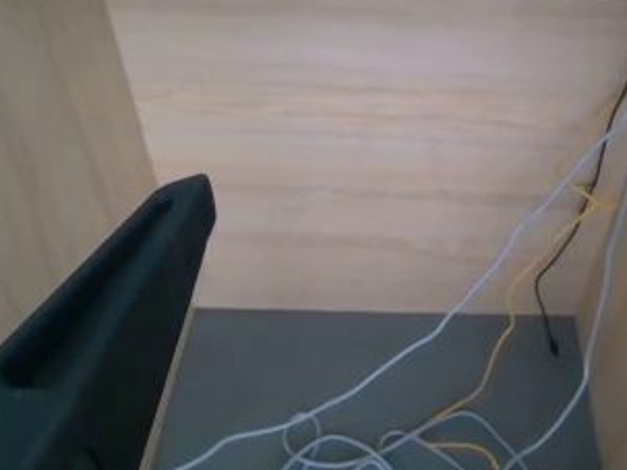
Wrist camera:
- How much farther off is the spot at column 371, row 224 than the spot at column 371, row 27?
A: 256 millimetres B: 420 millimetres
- A
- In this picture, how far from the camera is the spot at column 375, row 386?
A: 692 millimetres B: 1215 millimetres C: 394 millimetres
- B
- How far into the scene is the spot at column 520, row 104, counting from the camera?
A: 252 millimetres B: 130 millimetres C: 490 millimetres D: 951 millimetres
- D
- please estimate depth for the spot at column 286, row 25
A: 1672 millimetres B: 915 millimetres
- B
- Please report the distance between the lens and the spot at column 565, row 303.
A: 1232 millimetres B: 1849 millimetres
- A
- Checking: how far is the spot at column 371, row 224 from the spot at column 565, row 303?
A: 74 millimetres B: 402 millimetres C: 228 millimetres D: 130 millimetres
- B
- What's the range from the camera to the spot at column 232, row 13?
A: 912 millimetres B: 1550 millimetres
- A
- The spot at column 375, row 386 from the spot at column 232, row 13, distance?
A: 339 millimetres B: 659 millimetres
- B
